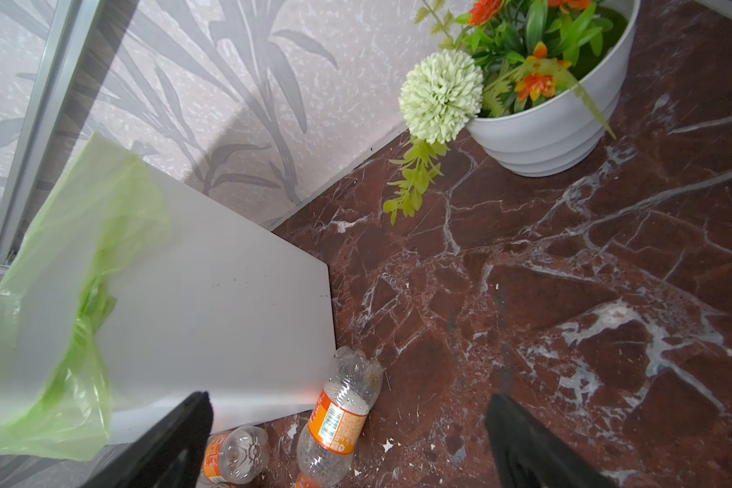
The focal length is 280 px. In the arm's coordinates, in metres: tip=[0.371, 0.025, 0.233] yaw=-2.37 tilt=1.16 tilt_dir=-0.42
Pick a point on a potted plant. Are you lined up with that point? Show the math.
Potted plant: at (522, 79)
Going straight down, the gripper lands at: (514, 418)
Error right in the picture ~ 0.096 m
Error up in the picture ~ 0.194 m
Picture right, in the arm's axes = (cos(yaw), sin(yaw)) = (cos(-2.37), sin(-2.37)) = (-0.717, -0.697)
Picture up, in the arm's axes = (-sin(yaw), cos(yaw)) = (0.697, -0.717)
Move = error right * picture right + error up * picture up = 0.096 * (-0.717, -0.697) + 0.194 * (0.697, -0.717) = (0.066, -0.206) m
New position = tip + move = (0.371, 0.025) + (0.066, -0.206) = (0.437, -0.181) m
Length of the move = sqrt(0.066**2 + (-0.206)**2) = 0.216 m
Lined up (within 0.02 m)? 0.216 >= 0.02, so no
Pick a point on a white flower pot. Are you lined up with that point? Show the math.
White flower pot: at (538, 142)
Going straight down, the gripper lands at: (514, 418)
Error right in the picture ~ 0.092 m
Error up in the picture ~ 0.182 m
Picture right, in the arm's axes = (cos(yaw), sin(yaw)) = (cos(-2.37), sin(-2.37)) = (-0.717, -0.697)
Picture up, in the arm's axes = (-sin(yaw), cos(yaw)) = (0.697, -0.717)
Move = error right * picture right + error up * picture up = 0.092 * (-0.717, -0.697) + 0.182 * (0.697, -0.717) = (0.061, -0.195) m
New position = tip + move = (0.371, 0.025) + (0.061, -0.195) = (0.432, -0.170) m
Length of the move = sqrt(0.061**2 + (-0.195)**2) = 0.204 m
Lined up (within 0.02 m)? 0.204 >= 0.02, so no
